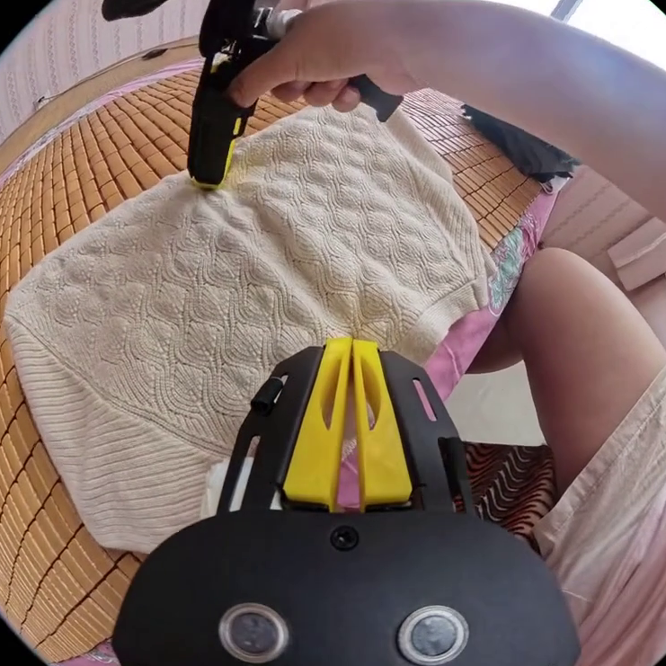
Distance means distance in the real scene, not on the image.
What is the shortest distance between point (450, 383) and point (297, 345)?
0.141 meters

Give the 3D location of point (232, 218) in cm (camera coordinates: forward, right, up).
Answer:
(17.9, -7.9, 8.8)

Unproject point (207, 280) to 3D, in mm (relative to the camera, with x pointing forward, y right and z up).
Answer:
(163, -88, 36)

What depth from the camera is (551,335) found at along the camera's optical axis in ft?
0.792

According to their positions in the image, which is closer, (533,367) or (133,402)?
(133,402)

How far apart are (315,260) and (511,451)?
13.03 inches

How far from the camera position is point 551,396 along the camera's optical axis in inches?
8.95

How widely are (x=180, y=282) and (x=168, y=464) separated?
0.119m

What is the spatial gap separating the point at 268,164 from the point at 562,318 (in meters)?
0.367

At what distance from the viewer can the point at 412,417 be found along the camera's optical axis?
0.079m

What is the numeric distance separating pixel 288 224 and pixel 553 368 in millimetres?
328

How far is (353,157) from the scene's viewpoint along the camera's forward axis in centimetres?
21.6

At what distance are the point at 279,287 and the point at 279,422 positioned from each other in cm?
10.5

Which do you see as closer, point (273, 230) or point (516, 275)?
point (273, 230)

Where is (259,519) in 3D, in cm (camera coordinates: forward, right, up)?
(4.8, -1.8, -4.3)

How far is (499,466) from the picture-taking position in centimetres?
25.6

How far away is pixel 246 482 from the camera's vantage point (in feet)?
0.204

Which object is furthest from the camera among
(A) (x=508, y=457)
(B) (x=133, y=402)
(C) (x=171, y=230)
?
(A) (x=508, y=457)

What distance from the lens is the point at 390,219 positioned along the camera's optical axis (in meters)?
0.204

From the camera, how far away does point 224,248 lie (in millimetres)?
169

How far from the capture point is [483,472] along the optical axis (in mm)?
271

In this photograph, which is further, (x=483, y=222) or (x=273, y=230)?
(x=483, y=222)

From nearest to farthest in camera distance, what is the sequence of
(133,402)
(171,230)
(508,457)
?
(133,402), (171,230), (508,457)
